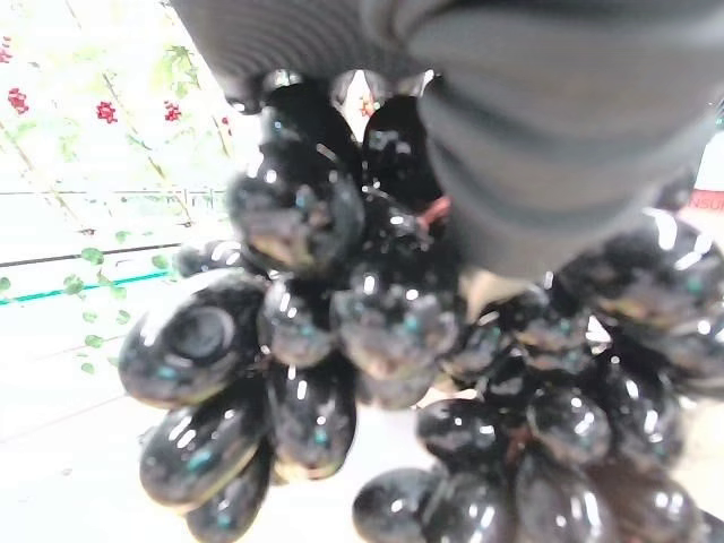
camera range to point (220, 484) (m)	0.068
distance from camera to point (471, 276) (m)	0.062
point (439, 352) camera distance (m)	0.062
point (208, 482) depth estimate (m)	0.066
